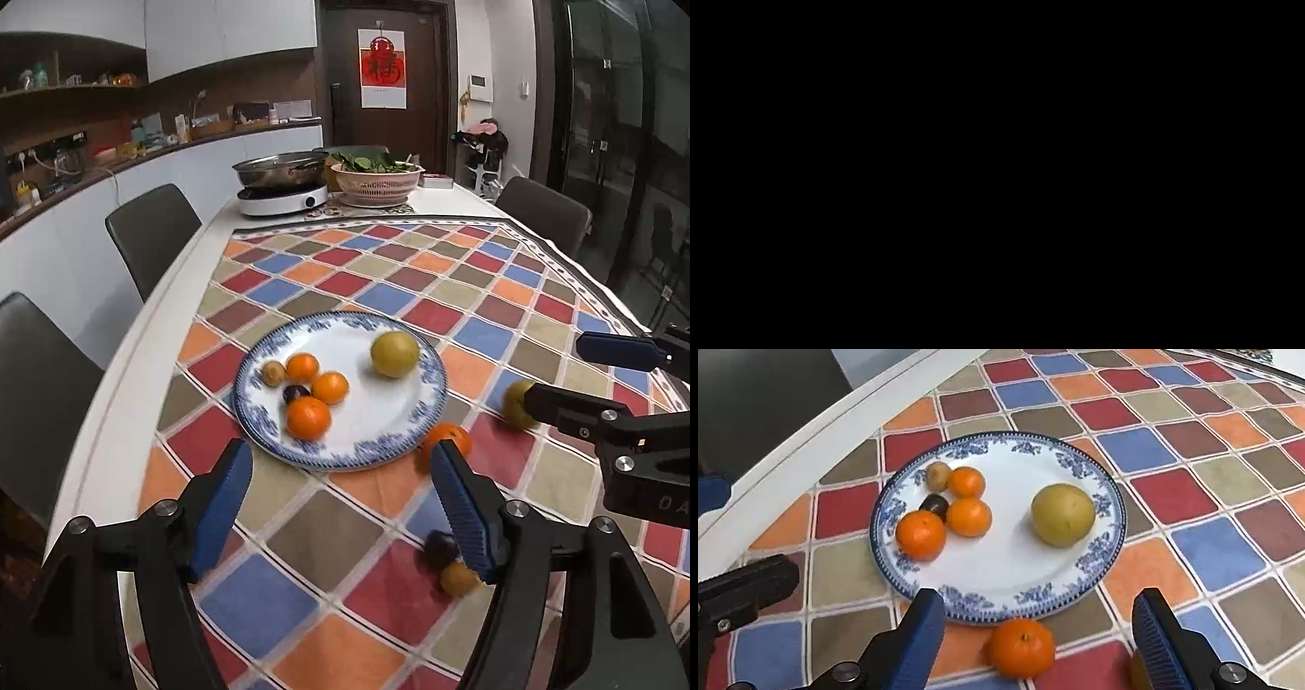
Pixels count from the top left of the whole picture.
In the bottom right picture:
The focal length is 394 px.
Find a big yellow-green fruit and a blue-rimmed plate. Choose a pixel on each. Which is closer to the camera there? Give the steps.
Big yellow-green fruit: at (1062, 514), depth: about 28.6 cm
Blue-rimmed plate: at (998, 613), depth: about 25.7 cm
Comparison: 25.7 < 28.6
Closer to the camera: blue-rimmed plate
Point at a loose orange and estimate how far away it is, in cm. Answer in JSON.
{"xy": [1021, 649], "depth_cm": 22.0}
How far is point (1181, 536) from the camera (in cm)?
32.2
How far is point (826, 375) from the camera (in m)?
0.772
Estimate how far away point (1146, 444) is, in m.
0.420
